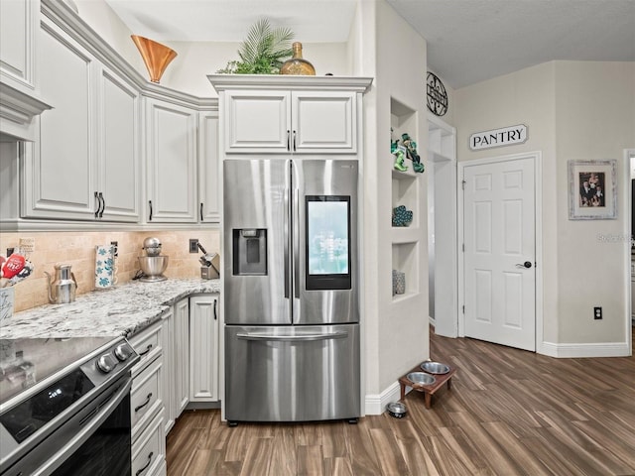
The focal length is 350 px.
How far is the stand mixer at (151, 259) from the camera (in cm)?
275.2
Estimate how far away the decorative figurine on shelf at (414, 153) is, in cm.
288.3
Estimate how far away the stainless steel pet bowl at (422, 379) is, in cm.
270.3
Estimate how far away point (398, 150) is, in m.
2.70
